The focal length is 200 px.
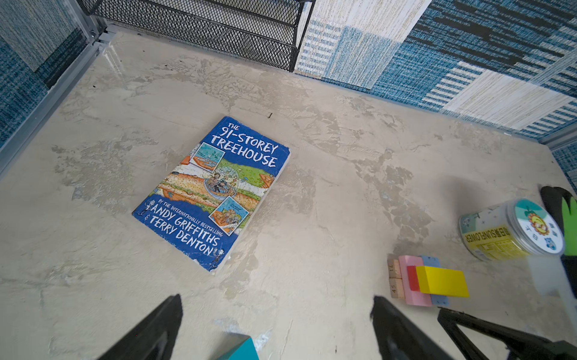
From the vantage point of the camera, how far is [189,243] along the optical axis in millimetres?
245

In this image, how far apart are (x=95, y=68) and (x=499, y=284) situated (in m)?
0.790

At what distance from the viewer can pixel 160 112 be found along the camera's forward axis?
1.153ft

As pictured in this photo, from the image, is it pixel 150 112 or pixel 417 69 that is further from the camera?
pixel 417 69

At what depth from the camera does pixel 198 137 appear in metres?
0.345

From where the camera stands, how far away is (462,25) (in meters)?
0.387

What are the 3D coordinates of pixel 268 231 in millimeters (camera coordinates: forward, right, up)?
(302, -14, -81)

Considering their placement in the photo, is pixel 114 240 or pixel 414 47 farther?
pixel 414 47

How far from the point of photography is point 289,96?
0.432 metres

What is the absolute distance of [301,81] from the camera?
46.0cm

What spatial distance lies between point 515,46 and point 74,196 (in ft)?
2.658

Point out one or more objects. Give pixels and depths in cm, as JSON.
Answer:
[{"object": "red block", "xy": [411, 278], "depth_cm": 28.0}, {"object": "blue paperback", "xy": [215, 193], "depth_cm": 28.0}, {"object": "tower", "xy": [418, 294], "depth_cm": 27.7}]

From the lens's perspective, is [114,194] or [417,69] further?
[417,69]

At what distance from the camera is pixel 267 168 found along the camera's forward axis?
0.307 meters

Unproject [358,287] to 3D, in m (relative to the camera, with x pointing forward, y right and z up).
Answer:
(0.295, 0.119, -0.155)

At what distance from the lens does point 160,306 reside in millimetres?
82

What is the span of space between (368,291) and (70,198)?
0.429 m

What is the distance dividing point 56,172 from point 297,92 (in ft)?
1.379
